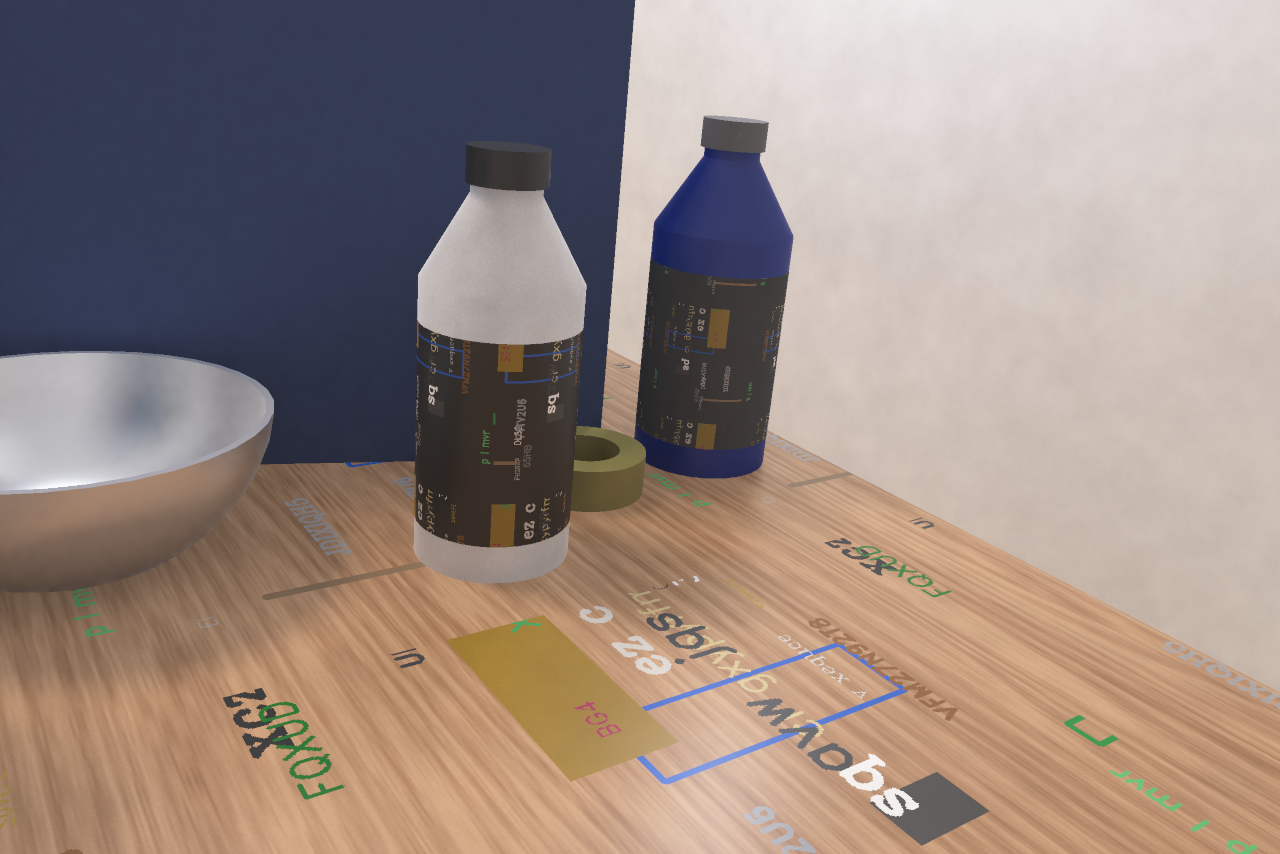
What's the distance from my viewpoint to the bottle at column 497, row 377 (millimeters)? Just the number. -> 373
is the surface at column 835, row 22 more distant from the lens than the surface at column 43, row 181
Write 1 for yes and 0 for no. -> 1
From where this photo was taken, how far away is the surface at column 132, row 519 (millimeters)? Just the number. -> 337
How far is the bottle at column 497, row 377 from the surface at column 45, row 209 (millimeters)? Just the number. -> 206
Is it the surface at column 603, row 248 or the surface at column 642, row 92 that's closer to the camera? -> surface at column 603, row 248
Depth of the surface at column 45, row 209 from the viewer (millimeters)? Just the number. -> 425
